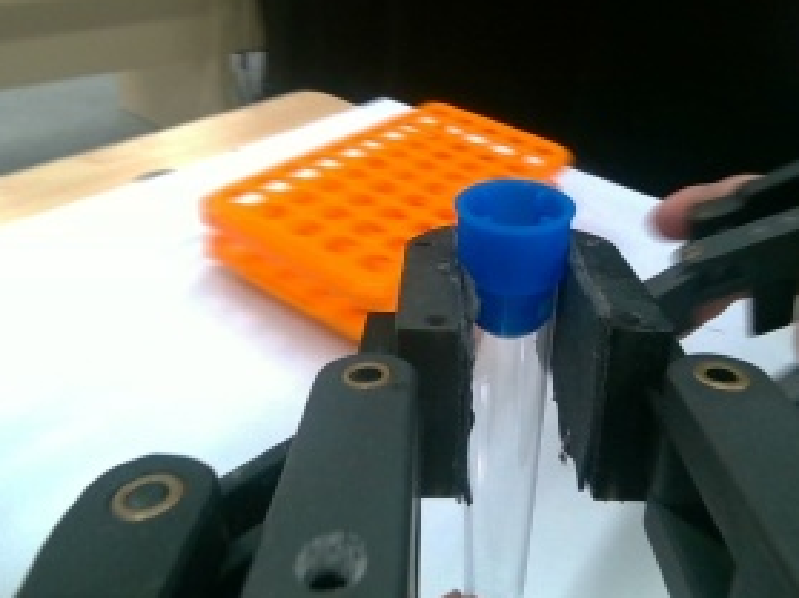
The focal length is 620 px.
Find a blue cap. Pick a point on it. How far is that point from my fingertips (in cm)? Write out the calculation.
Where the fingertips would meet: pixel (495, 282), depth ≈ 11.2 cm
Blue cap: pixel (522, 244), depth ≈ 9.3 cm
Forward = object depth - fingertip depth = 9.3 - 11.2 = -1.9 cm
Right of the fingertips ≈ 0.2 cm
Down from the fingertips ≈ -0.6 cm
Total distance = √(forward² + right² + down²) = √((-1.9)² + 0.2² + (-0.6)²) = 2.0 cm
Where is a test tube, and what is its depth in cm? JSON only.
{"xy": [528, 201], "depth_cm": 10.8}
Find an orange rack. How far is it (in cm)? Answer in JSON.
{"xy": [316, 221], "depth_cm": 32.6}
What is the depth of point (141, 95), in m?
2.036
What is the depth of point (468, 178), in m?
0.392
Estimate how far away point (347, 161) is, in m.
0.389
